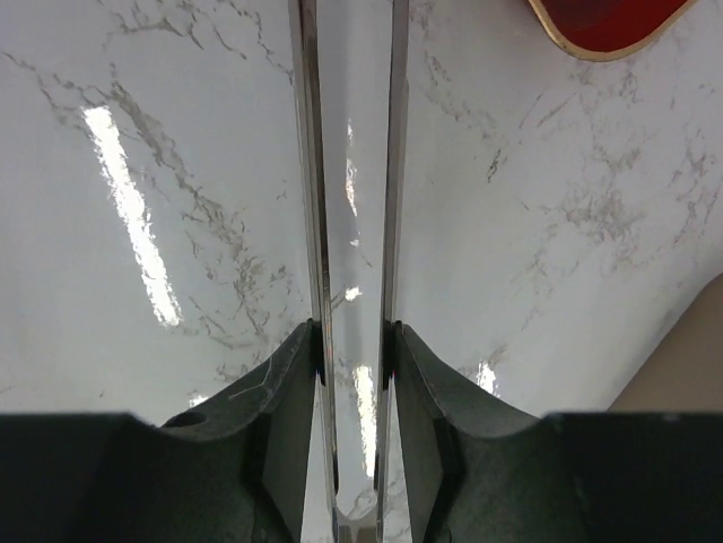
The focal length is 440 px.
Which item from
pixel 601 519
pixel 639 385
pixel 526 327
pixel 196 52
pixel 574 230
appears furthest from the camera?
pixel 639 385

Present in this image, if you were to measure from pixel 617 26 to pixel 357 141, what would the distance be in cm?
9.8

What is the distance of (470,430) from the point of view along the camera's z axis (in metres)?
0.064

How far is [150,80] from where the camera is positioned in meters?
0.139

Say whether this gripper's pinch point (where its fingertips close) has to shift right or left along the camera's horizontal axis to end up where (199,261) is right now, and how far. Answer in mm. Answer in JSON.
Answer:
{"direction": "left", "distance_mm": 60}

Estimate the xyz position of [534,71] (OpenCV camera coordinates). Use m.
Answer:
(0.065, -0.074, 0.162)

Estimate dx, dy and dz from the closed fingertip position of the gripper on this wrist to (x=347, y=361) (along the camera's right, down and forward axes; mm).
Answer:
(-4, 21, 61)

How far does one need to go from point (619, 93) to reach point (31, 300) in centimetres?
24.1

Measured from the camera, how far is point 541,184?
185 mm

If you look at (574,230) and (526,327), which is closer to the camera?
(574,230)

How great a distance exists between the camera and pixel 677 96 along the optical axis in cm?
17.8

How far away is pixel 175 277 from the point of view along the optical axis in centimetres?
17.3

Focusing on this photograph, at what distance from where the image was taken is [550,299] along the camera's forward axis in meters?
0.217

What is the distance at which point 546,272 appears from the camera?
20.8 cm

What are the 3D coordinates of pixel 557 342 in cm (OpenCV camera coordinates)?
(10.4, 3.7, 23.2)

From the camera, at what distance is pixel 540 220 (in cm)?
19.3

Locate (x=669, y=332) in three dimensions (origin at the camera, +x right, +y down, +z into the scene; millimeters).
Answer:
(173, 33, 244)

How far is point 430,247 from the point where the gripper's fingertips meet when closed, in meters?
0.060

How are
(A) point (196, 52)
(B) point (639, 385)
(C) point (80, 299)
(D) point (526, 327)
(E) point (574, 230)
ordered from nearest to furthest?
(A) point (196, 52) → (C) point (80, 299) → (E) point (574, 230) → (D) point (526, 327) → (B) point (639, 385)

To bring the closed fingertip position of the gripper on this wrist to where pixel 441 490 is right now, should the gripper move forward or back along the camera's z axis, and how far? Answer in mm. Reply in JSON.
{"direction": "back", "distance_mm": 83}

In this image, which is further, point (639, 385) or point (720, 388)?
point (639, 385)

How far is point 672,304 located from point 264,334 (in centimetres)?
21.4

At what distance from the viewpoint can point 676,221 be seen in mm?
209

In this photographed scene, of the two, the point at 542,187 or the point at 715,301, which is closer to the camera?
the point at 542,187

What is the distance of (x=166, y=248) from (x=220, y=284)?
25 mm

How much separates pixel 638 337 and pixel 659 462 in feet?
0.822

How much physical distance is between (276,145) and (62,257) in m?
0.089
